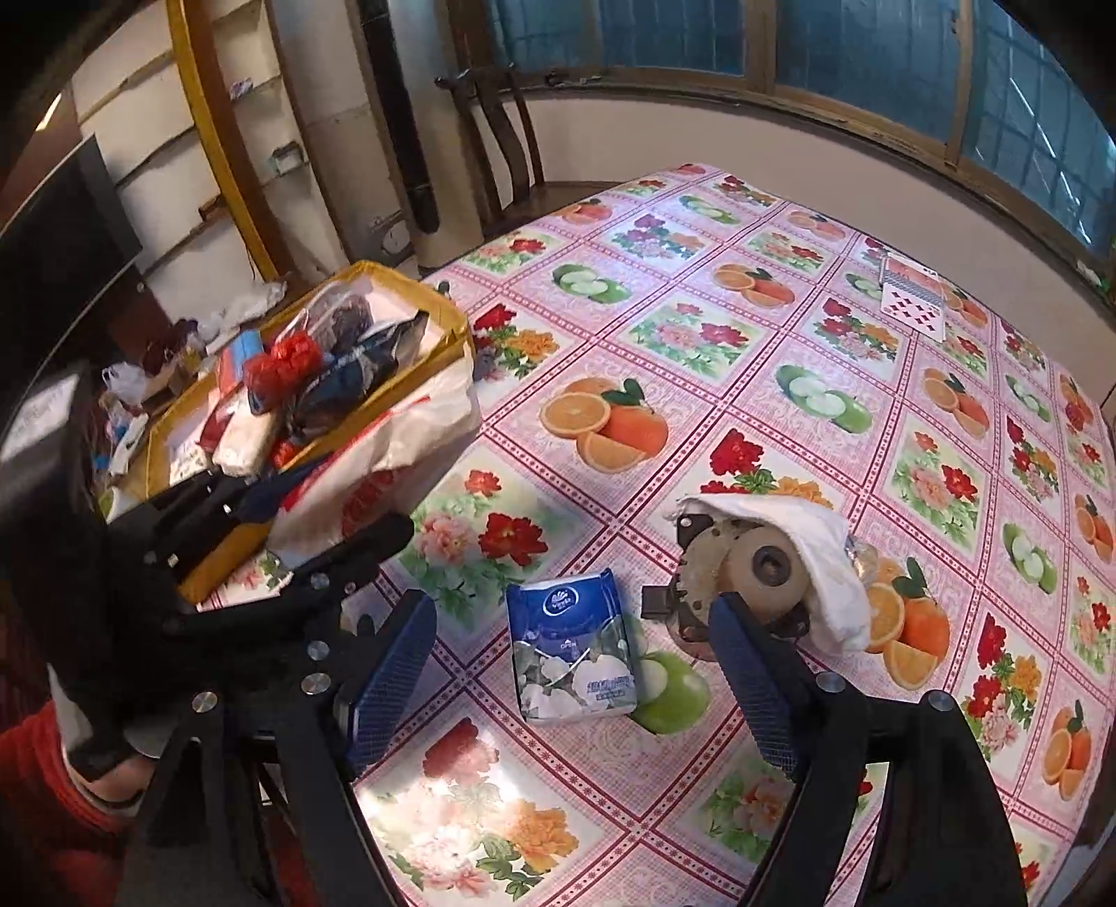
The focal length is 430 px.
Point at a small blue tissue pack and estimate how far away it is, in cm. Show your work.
Pixel: (572, 649)
Endpoints: (512, 659), (629, 639)
Size in pixels = √((629 - 512)² + (659 - 639)²) = 119 px
True size ≈ 5.7 cm
Depth = focal length · true size / size in pixels = 430 · 5.7 / 119 = 20.6 cm
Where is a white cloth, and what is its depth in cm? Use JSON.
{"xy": [824, 559], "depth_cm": 13.4}
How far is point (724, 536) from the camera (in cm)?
18.7
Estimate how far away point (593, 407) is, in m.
0.309
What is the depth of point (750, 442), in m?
0.278
